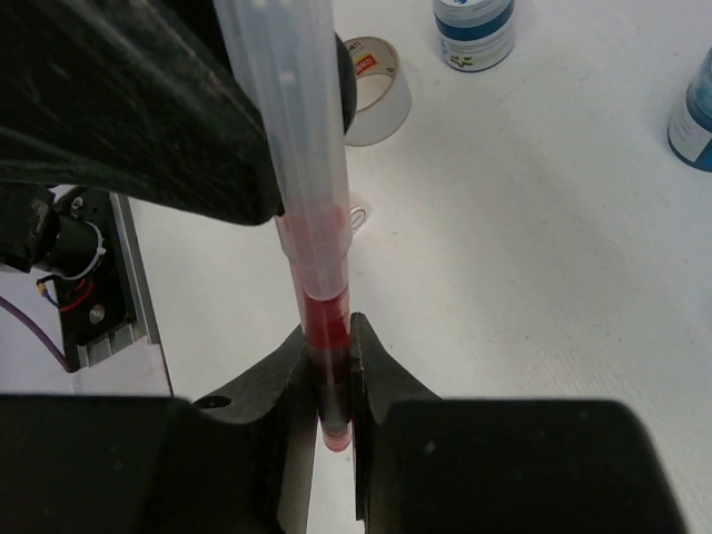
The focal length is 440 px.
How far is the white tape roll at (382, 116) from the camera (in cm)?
38.0
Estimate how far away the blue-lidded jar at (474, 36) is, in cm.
37.0
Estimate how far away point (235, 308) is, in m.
0.400
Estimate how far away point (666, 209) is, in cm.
30.4
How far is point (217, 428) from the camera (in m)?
0.043
